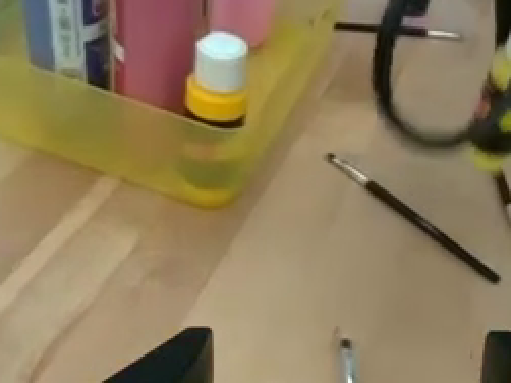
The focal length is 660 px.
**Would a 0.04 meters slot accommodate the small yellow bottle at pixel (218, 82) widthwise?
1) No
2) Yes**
2

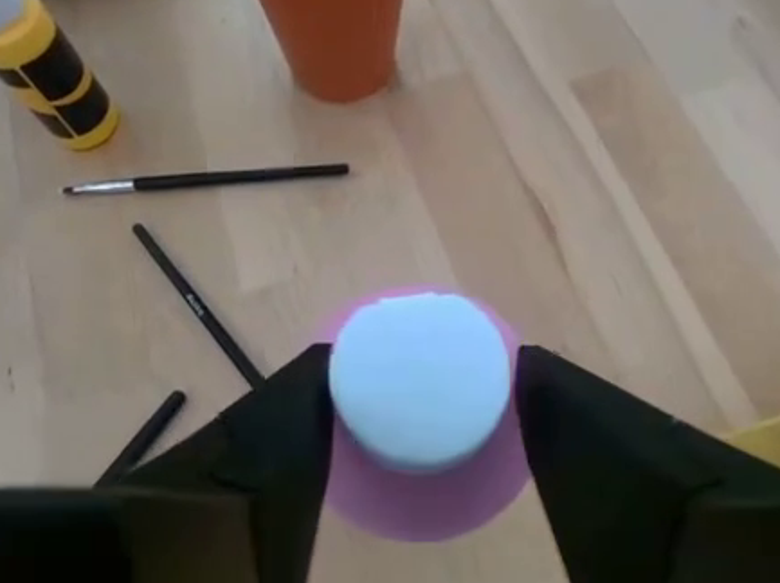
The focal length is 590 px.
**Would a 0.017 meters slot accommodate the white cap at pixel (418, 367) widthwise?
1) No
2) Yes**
1

